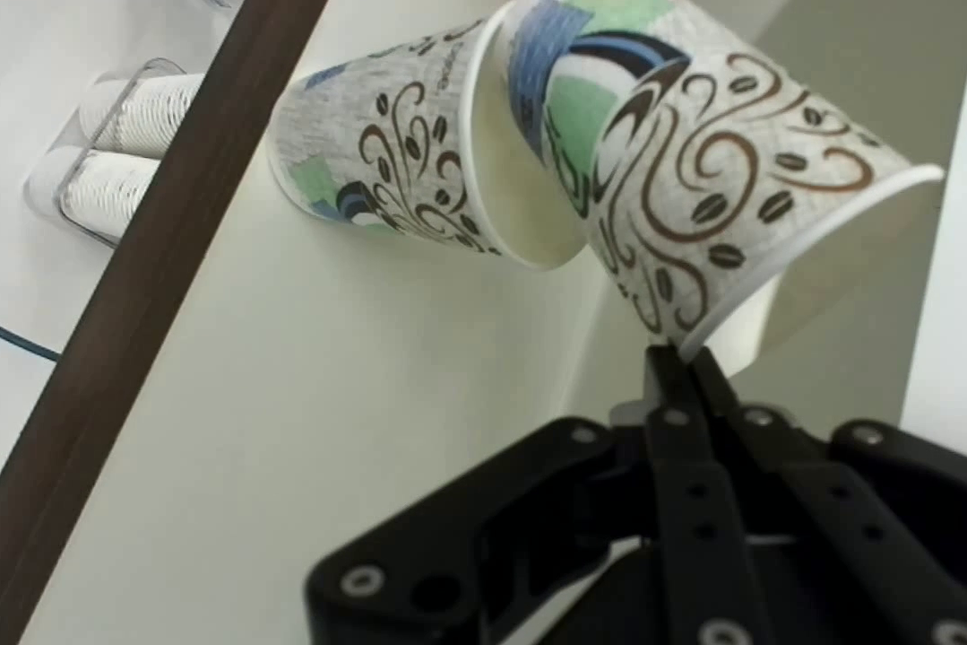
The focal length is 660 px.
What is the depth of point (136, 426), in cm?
23.1
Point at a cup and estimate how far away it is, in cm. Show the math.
Position in the image: (714, 168)
Edge pixels: (608, 271), (756, 48)
Span in pixels = √((756 - 608)² + (271 - 48)²) = 268 px
Actual span ≈ 6.3 cm
Depth = focal length × actual span / span in pixels = 660 × 6.3 / 268 = 15.5 cm
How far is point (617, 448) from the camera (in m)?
0.125
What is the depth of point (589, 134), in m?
0.164
